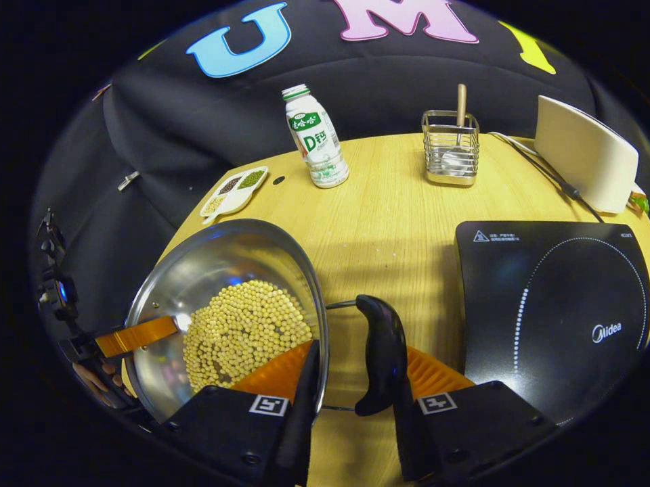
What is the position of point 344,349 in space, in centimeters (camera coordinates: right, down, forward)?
(1.7, 11.4, 18.3)

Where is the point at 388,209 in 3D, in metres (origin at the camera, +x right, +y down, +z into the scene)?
(0.087, -0.054, 0.286)

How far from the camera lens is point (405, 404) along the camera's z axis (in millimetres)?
60

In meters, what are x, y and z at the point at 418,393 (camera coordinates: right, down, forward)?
(0.038, 0.073, 0.065)

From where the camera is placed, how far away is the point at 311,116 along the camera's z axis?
10.51 inches

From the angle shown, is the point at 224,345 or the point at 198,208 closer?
the point at 224,345

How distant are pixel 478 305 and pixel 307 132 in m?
0.321

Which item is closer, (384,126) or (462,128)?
(462,128)

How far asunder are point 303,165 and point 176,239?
0.417 m

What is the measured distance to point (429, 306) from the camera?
0.588 feet

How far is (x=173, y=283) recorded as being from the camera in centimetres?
23.4

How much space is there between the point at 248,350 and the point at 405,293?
17.4cm

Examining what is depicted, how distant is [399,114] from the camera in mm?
495

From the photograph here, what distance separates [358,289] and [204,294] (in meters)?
0.198

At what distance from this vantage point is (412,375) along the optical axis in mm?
82

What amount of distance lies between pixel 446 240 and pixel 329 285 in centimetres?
14.7

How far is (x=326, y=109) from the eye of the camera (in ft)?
1.715

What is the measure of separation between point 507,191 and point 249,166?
68.1 centimetres

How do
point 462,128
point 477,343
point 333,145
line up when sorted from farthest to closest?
point 333,145, point 462,128, point 477,343

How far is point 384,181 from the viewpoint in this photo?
0.331 meters

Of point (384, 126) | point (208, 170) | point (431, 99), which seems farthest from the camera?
point (208, 170)

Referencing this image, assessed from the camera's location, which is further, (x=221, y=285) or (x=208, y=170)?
(x=208, y=170)

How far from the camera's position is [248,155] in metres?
0.651
